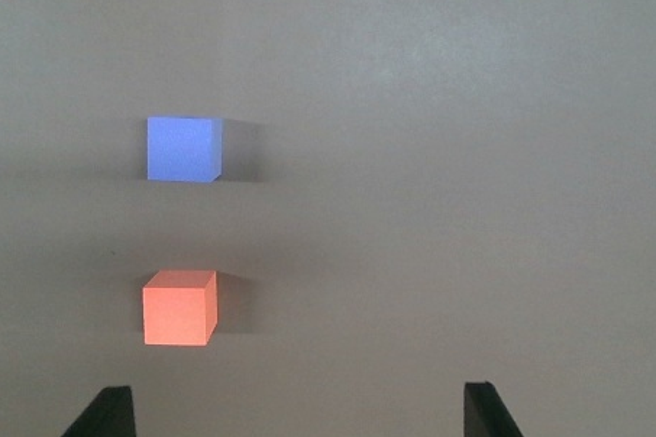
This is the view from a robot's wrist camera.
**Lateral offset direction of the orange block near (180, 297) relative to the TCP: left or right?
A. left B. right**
A.

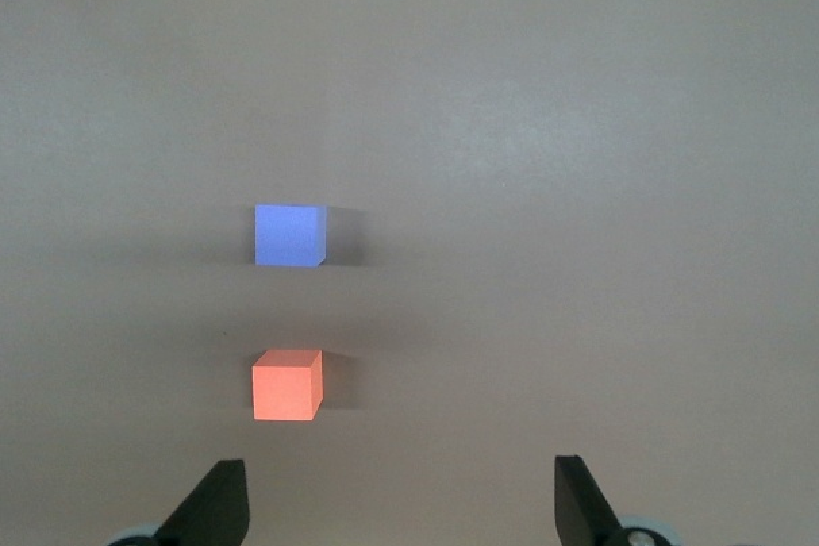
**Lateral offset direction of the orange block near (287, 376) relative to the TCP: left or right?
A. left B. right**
A.

